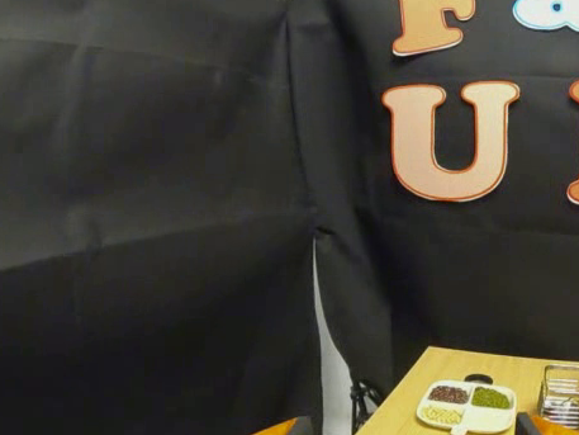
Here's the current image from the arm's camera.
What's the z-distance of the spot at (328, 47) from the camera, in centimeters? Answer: Approximately 110.4 cm
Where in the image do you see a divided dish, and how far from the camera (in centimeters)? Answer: (465, 406), 53.1 cm
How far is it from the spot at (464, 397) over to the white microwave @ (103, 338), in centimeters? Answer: Not in this picture
